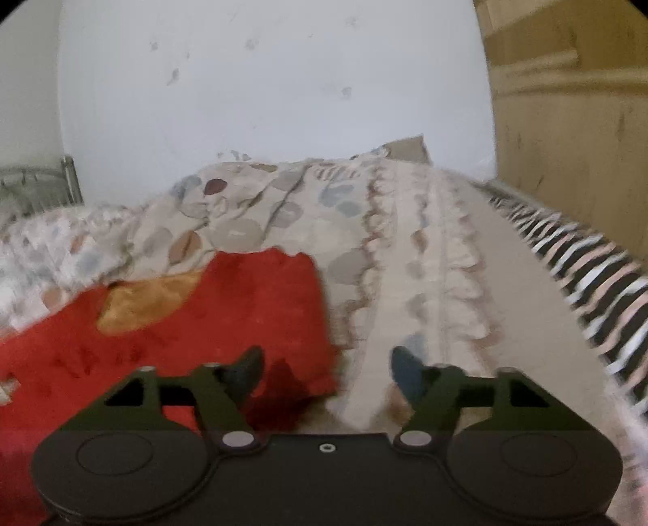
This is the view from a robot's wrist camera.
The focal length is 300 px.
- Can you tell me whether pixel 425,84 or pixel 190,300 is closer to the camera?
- Pixel 190,300.
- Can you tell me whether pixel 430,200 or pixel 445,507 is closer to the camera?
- Pixel 445,507.
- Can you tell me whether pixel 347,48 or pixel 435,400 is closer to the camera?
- Pixel 435,400.
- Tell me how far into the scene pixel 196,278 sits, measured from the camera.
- ~31.3 cm.
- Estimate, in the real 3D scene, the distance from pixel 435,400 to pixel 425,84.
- ~130.8 cm.
